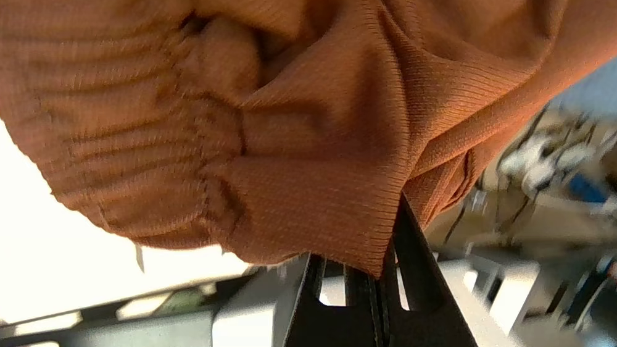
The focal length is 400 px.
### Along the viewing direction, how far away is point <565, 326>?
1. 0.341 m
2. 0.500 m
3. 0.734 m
2

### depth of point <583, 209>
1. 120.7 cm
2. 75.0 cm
1

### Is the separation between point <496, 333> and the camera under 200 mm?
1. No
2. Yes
1

